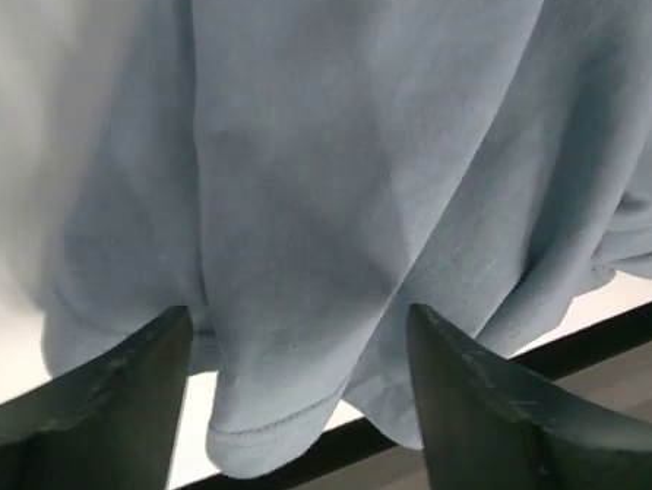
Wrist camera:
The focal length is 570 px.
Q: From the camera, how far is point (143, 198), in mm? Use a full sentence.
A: Seen from the camera, point (143, 198) lies at a depth of 152 millimetres.
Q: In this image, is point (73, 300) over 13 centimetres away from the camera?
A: yes
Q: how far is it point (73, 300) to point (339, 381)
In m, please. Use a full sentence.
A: A straight line from point (73, 300) to point (339, 381) would be 0.083 metres long.
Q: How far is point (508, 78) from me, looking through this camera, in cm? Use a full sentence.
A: The range from the camera to point (508, 78) is 14.0 centimetres.
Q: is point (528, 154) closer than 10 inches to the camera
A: yes
